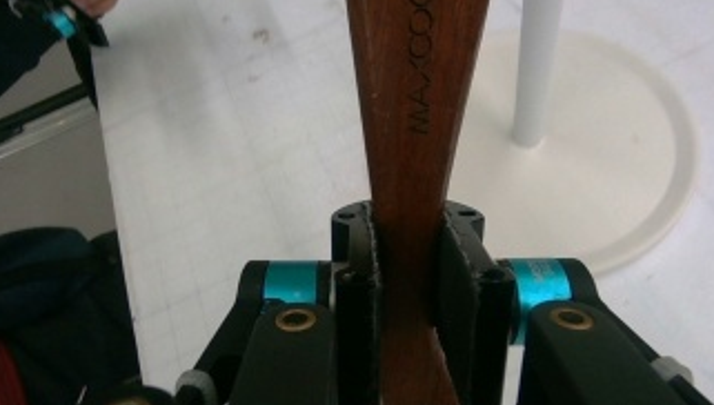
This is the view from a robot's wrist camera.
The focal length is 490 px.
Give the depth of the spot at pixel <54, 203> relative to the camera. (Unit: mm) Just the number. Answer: 1291
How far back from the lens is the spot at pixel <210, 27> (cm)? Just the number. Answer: 48.5
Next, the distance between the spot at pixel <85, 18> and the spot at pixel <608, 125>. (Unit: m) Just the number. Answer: 0.352
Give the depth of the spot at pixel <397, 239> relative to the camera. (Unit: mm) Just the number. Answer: 93
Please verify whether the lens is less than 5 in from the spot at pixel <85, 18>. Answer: No.
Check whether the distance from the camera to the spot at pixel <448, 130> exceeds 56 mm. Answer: Yes.
